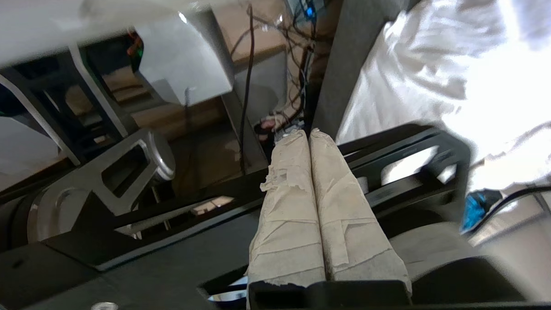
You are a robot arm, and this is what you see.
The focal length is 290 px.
### Give an estimate of the distance between the surface at x=446, y=79 and the surface at x=527, y=46.
Estimated: 6 inches.

### The surface at x=148, y=168 and the surface at x=315, y=43: which is further from the camera?
The surface at x=315, y=43 is the more distant one.

### So how far away from us is the surface at x=253, y=42 in this picture?
It's roughly 36 inches from the lens.

### Quick one: depth of the surface at x=527, y=46?
The camera is 21 inches from the surface at x=527, y=46.

### what is distance of the surface at x=44, y=271 to the camera
Maybe 7 inches.

### Which is farther from the spot the photo was taken from, the surface at x=446, y=79 or the surface at x=157, y=241?
The surface at x=446, y=79, I'd say.

### Let me check the distance from the surface at x=148, y=168 to the surface at x=44, y=271.
Close to 15 inches.

